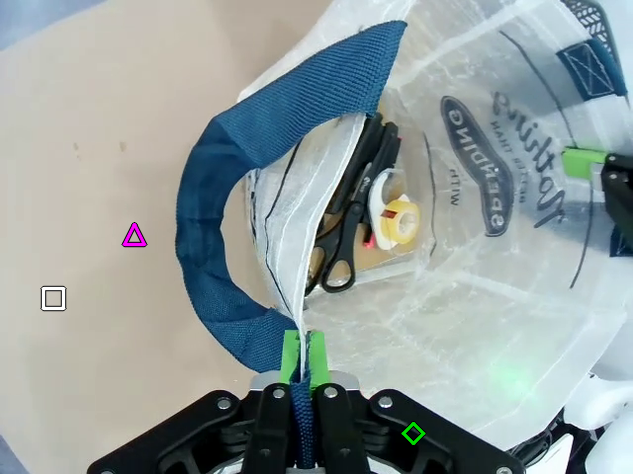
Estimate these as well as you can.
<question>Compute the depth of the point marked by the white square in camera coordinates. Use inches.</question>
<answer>13.0 inches</answer>
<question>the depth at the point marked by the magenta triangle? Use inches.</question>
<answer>13.8 inches</answer>
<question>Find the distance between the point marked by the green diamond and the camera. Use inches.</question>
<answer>3.4 inches</answer>
